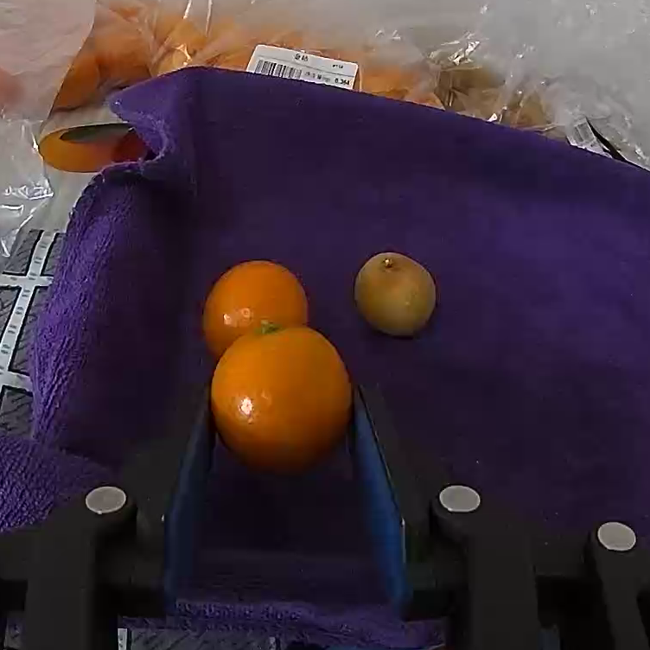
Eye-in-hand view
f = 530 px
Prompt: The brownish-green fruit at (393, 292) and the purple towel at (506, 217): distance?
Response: 11.2 cm

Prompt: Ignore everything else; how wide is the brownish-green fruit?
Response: 2.8 cm

